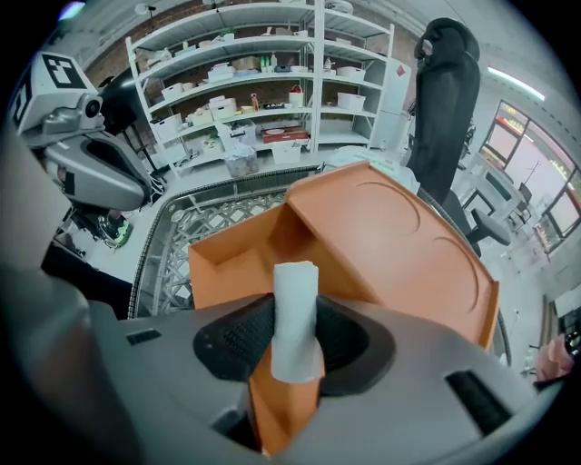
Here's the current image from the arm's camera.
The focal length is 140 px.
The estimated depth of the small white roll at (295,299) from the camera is 8.6 cm.
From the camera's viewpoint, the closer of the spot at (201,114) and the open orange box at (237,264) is the open orange box at (237,264).
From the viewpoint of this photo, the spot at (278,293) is 9.1 cm away.
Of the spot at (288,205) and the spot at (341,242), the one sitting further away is the spot at (288,205).
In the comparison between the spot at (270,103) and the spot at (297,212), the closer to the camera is the spot at (297,212).
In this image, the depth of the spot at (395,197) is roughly 14.2 cm.
